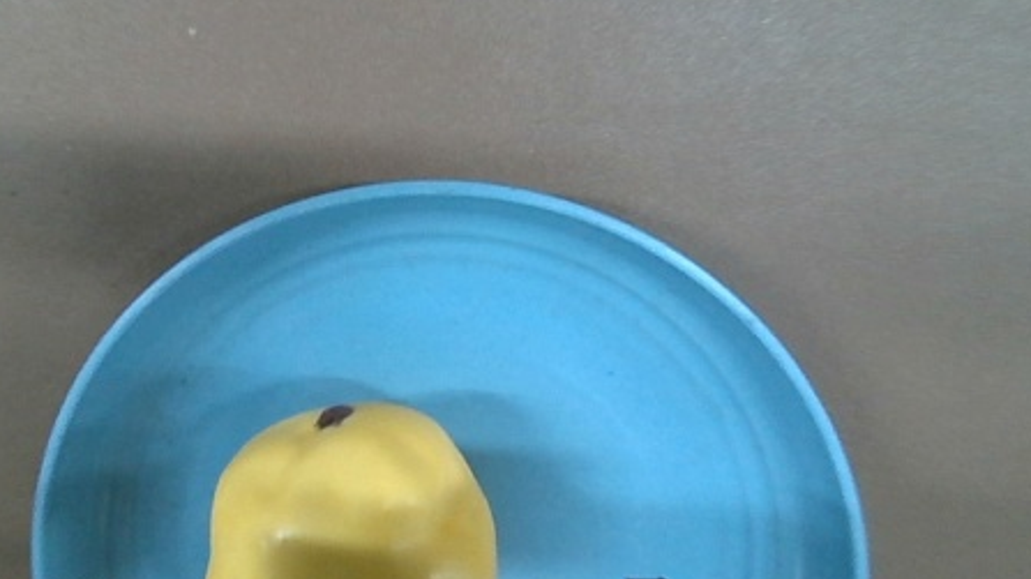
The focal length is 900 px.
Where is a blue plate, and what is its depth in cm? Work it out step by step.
Pixel: (644, 439)
Edges: (38, 507), (859, 507)
Size in the image = 859 - 38 = 821 px
Actual size ≈ 19.1 cm
Depth = focal length · actual size / size in the image = 900 · 19.1 / 821 = 20.9 cm
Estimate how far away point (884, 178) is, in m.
0.21
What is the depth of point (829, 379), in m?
0.22
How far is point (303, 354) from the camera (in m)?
0.22
